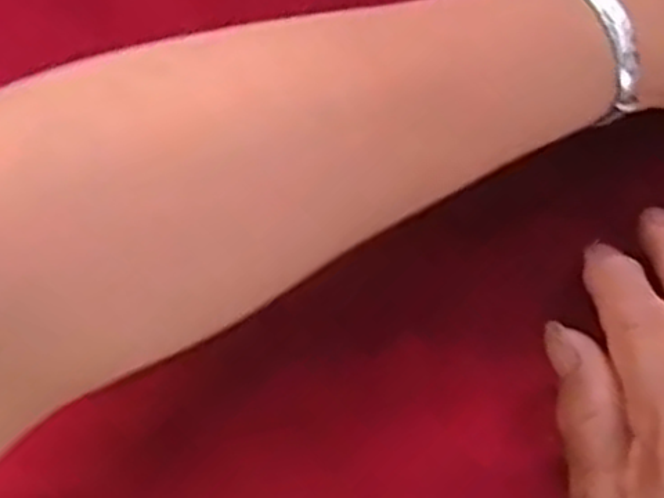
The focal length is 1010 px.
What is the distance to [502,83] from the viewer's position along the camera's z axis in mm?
285

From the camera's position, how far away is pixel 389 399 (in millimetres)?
316

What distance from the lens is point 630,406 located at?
0.930 ft

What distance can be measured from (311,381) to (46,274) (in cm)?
10.8

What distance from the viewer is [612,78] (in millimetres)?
304

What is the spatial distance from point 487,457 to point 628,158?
0.113 metres

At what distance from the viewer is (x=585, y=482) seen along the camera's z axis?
0.291 m

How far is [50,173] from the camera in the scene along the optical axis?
233 mm

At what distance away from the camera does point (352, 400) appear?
1.046 ft

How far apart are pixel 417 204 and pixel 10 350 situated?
0.116m

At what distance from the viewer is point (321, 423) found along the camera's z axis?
31.9 centimetres

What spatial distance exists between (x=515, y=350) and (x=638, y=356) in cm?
4.4

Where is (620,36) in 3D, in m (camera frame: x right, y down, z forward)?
(0.089, -0.066, 0.301)

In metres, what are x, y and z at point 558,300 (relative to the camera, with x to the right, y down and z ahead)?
(0.073, 0.017, 0.320)

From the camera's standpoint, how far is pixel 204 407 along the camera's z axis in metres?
0.327

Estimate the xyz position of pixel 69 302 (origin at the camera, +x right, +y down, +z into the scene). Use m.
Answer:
(-0.058, 0.012, 0.244)

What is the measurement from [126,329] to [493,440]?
0.382 ft

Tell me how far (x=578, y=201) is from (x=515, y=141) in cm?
4.6
